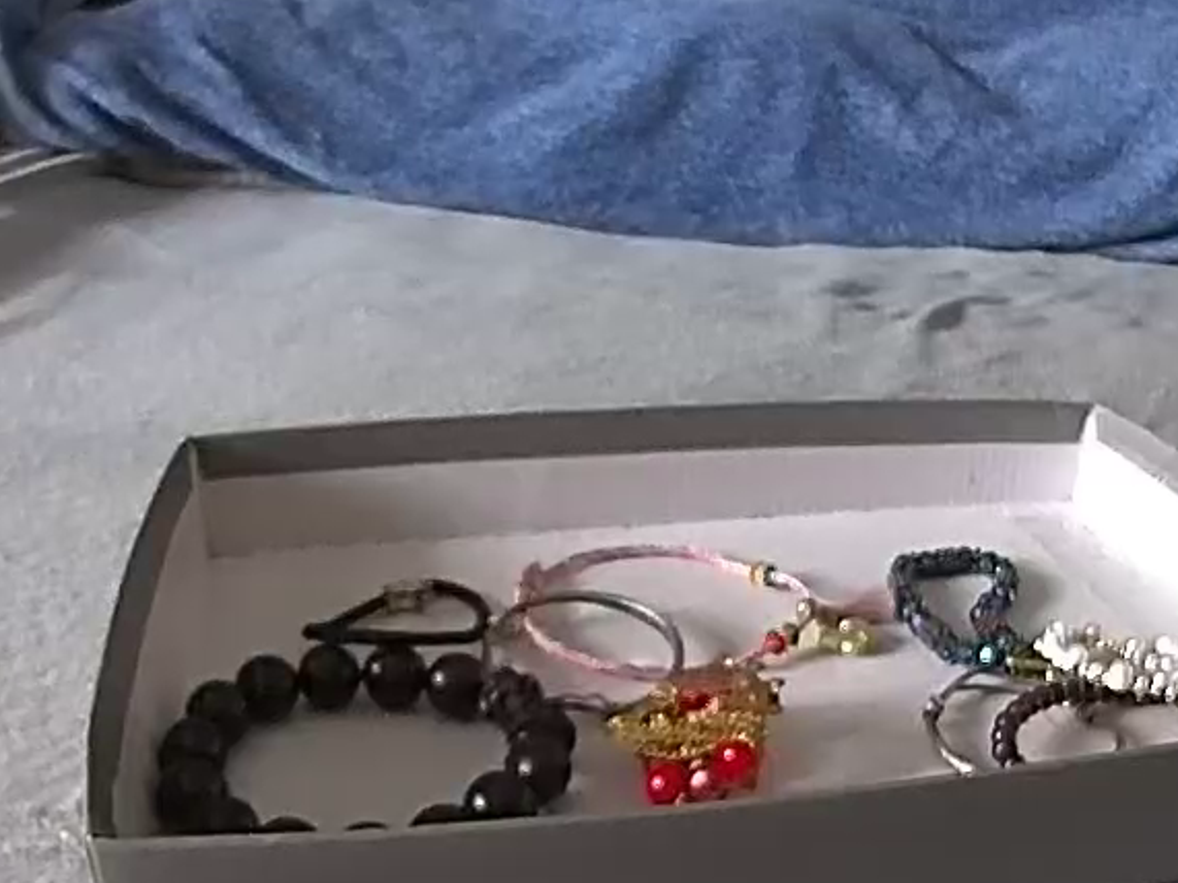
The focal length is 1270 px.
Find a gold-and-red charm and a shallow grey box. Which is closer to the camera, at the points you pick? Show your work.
Gold-and-red charm: at (704, 729), depth ≈ 25.8 cm
Shallow grey box: at (267, 535), depth ≈ 36.0 cm
Comparison: 25.8 < 36.0
Closer: gold-and-red charm
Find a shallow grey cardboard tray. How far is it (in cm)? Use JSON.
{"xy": [782, 869], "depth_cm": 20.7}
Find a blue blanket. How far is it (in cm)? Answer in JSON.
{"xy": [1059, 40], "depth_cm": 90.9}
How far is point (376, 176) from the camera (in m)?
0.901
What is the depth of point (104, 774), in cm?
20.6
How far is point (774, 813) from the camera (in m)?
0.200
